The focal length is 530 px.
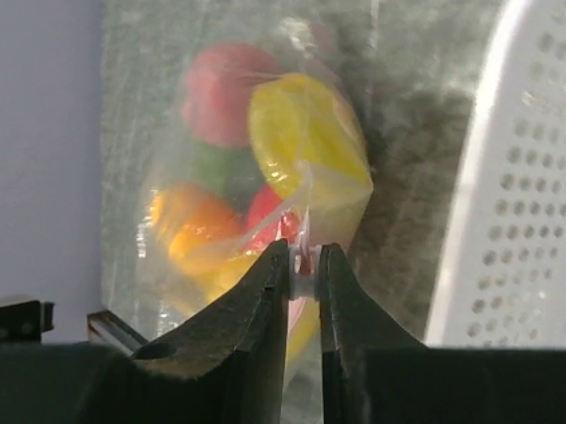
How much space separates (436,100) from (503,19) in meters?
0.13

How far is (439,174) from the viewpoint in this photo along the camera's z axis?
0.32 m

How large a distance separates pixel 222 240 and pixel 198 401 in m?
0.30

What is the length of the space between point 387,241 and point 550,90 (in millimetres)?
169

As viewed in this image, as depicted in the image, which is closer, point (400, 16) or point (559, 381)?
point (559, 381)

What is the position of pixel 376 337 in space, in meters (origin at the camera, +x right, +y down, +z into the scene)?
(0.014, 0.019, 0.081)

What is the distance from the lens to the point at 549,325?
0.26 meters

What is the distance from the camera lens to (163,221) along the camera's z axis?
0.40 metres

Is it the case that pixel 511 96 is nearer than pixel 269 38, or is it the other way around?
pixel 511 96

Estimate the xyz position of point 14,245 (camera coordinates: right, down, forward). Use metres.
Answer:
(-0.363, 0.045, 0.739)

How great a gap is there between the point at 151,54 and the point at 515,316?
509 mm

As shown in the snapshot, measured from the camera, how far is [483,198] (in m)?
0.21

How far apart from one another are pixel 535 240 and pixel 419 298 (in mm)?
115

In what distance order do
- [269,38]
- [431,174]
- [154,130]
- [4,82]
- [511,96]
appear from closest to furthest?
1. [511,96]
2. [431,174]
3. [269,38]
4. [154,130]
5. [4,82]

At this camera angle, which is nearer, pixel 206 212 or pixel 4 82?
pixel 206 212

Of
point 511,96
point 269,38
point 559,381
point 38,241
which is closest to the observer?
point 559,381

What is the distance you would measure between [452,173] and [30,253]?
636mm

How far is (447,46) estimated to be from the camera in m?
0.31

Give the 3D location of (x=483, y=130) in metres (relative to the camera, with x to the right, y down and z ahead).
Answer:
(0.079, -0.032, 0.201)

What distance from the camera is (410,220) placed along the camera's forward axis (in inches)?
13.46

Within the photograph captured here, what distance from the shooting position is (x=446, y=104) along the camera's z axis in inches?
12.31

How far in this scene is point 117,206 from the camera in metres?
0.73

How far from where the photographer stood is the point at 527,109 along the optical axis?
0.21 metres
